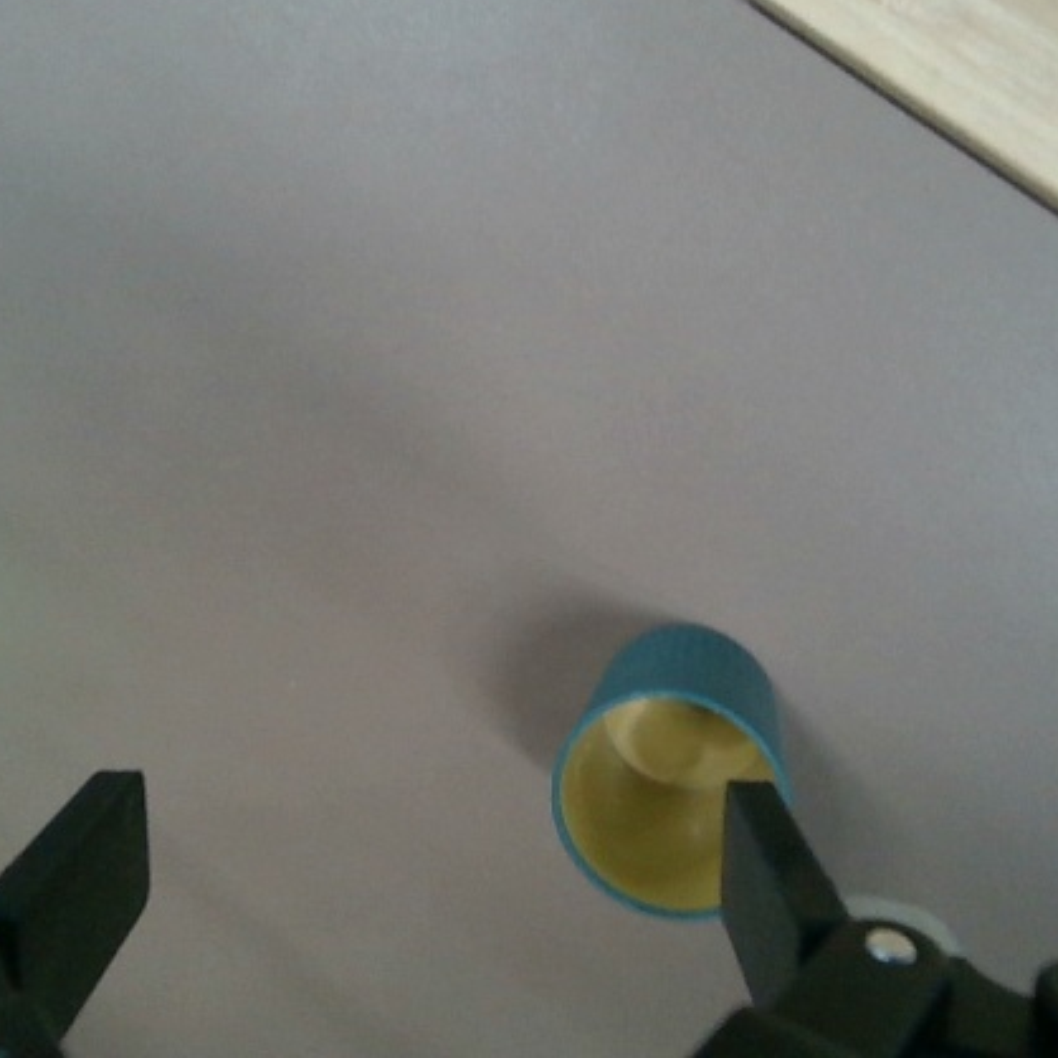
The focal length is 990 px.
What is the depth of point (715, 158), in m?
0.40
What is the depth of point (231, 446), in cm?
46.7
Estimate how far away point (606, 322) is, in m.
0.42
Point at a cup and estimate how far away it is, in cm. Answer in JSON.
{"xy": [679, 722], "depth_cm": 42.7}
